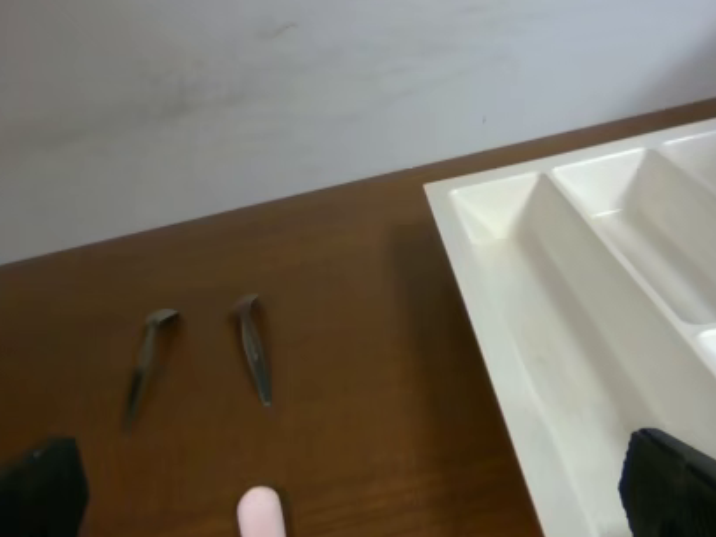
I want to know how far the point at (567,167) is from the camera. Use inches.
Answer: 17.0 inches
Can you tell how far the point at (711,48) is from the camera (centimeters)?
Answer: 57.3 centimeters
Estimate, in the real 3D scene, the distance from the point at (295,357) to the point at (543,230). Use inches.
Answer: 8.2 inches
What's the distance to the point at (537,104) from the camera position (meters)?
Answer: 0.591 meters
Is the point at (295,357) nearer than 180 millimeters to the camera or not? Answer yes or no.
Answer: No
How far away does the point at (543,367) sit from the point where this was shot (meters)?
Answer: 0.335 meters
